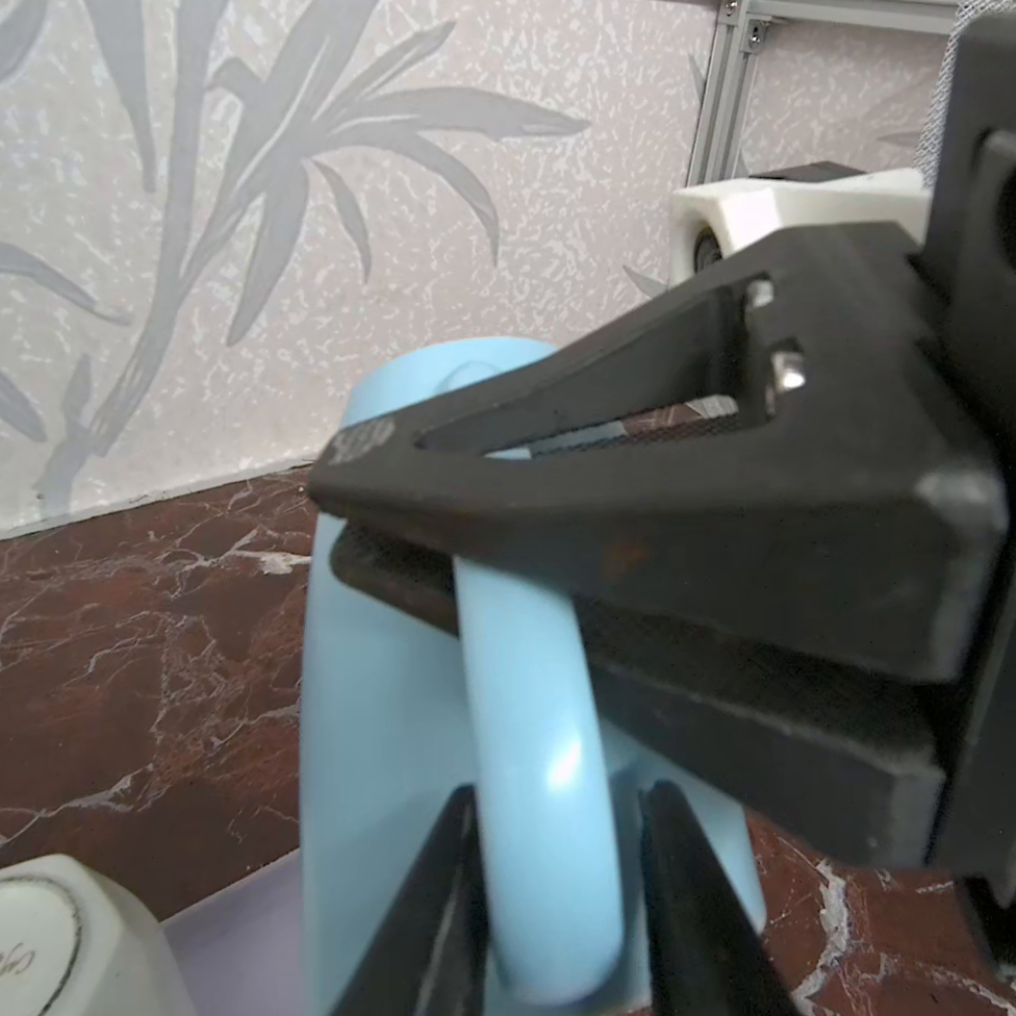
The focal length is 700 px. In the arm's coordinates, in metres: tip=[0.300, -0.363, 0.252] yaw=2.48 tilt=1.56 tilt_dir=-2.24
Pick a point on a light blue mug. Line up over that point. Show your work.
Light blue mug: pixel (560, 776)
Spot straight below the gripper: (561, 830)
Gap right in the image ~ -0.004 m
Gap up in the image ~ -0.012 m, after correcting for the viewing angle (in raw pixels, the point is above the landing spot)
Image right, in the arm's axes = (cos(yaw), sin(yaw)) = (cos(2.48), sin(2.48)) = (-0.789, 0.614)
Image up, in the arm's axes = (-sin(yaw), cos(yaw)) = (-0.614, -0.789)
Move = gap right * image right + gap up * image up = -0.004 * (-0.789, 0.614) + (-0.012) * (-0.614, -0.789) = (0.011, 0.007) m
Target = tip + move = (0.300, -0.363) + (0.011, 0.007) = (0.311, -0.356) m
Distance to move = sqrt(0.011**2 + 0.007**2) = 0.013 m
Already lined up (within 0.02 m)? 0.013 < 0.02, so yes
